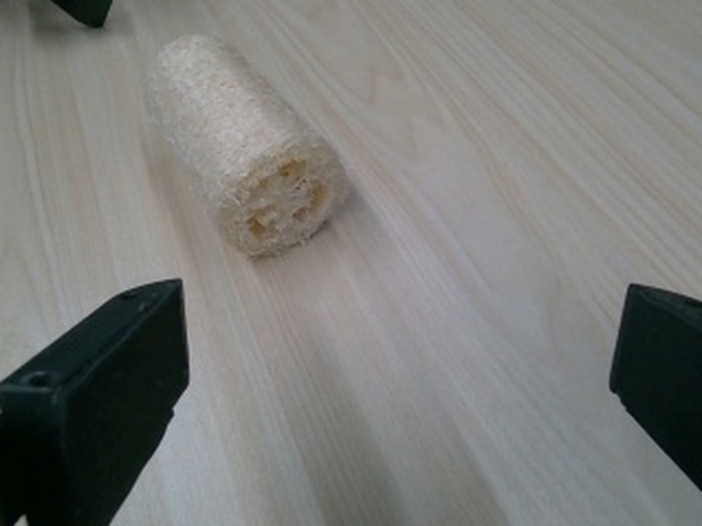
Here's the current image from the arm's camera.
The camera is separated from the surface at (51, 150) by 8.6 in.
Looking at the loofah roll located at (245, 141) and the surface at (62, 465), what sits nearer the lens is the surface at (62, 465).
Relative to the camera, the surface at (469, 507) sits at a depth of 5.3 in.
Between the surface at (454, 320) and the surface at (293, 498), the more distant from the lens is the surface at (454, 320).
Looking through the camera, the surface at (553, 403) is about 5.9 in away.
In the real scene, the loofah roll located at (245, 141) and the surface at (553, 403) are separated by 5.0 in, point to point.
